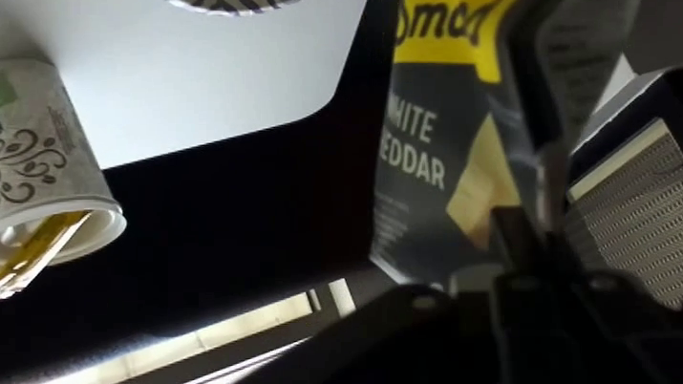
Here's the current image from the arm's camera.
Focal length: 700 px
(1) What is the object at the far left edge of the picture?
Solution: A patterned paper cup
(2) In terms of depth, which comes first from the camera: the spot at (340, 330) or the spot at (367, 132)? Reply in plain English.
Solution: The spot at (340, 330), it seems.
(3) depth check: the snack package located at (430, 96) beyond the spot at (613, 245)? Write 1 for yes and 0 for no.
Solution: 0
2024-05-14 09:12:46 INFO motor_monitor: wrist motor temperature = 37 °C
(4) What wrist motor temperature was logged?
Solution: The logged wrist motor temperature was 37 °C.
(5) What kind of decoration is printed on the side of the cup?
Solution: It has dark swirling, vine-like curls on a pale background.
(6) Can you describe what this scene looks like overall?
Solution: The view is tilted, with a dark gripper at the lower right and a dark bag of white cheddar food in front of it. A patterned paper cup with something shiny and gold in its mouth lies on the left, near a pale panel with a rounded corner. Much of the background is black, with a bright strip along the bottom.
